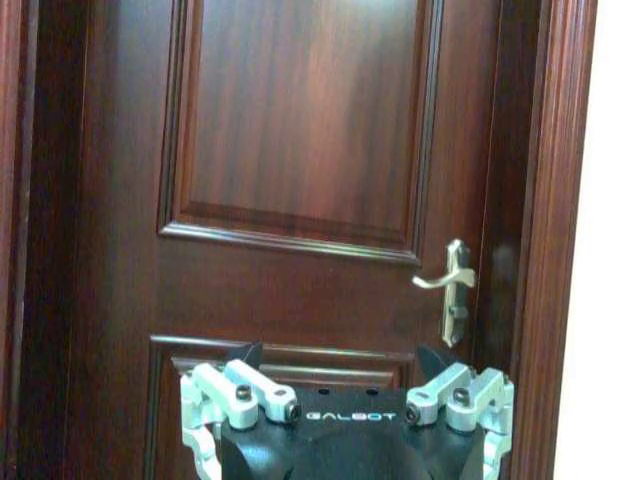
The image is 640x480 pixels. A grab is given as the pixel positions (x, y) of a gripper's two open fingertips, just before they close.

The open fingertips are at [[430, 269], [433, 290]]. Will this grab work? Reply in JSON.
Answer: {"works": true}

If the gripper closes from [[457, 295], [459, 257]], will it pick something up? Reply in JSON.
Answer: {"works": true}

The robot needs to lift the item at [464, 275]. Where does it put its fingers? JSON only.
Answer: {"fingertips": [[435, 265], [435, 292]]}

